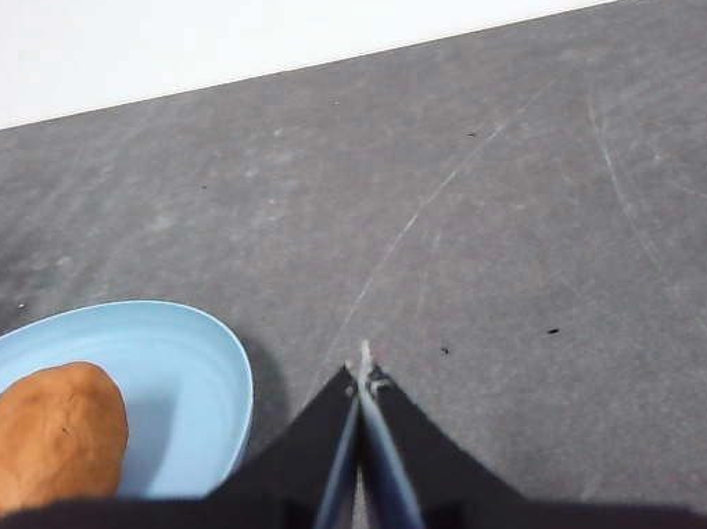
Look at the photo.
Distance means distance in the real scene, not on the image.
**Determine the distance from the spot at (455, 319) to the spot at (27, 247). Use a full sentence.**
The 3D distance between the spot at (455, 319) and the spot at (27, 247) comes to 35.4 centimetres.

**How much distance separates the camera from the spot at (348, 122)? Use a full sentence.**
Relative to the camera, the spot at (348, 122) sits at a depth of 57.8 centimetres.

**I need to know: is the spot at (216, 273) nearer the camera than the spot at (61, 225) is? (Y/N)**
Y.

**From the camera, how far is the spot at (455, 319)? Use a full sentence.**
The distance between the lens and the spot at (455, 319) is 32.5 centimetres.

